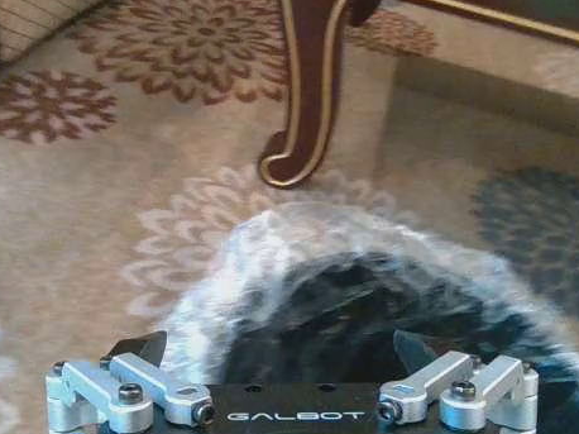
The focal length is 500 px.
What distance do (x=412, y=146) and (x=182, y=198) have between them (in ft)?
1.48

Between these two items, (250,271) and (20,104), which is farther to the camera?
(20,104)

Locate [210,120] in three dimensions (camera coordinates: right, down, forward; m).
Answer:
(-0.140, -0.169, 0.875)

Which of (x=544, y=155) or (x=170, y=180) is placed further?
(x=544, y=155)

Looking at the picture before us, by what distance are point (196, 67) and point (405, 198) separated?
49.2cm

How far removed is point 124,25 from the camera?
1.07m

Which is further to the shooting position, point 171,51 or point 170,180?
point 171,51

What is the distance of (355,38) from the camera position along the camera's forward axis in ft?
4.11

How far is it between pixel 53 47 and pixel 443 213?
31.12 inches

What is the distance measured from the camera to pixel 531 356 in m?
0.31

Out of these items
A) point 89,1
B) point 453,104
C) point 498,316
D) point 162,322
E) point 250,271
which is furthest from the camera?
point 453,104

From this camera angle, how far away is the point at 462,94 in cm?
113.4

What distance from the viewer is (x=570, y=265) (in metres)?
0.78

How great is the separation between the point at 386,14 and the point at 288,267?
4.216 ft

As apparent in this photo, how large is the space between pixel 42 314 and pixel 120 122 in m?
0.39

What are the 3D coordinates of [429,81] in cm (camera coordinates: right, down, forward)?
(31.3, -30.4, 115.0)

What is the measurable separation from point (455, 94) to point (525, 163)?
24.5cm

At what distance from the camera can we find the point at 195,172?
0.77 metres

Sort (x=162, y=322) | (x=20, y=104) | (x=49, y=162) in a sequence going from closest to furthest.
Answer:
(x=162, y=322) → (x=49, y=162) → (x=20, y=104)

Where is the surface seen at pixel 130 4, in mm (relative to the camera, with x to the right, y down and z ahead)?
(-371, -498, 1148)

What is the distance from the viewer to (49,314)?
21.31 inches

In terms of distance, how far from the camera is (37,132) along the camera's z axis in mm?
761

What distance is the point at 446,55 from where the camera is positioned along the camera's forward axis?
1.28m
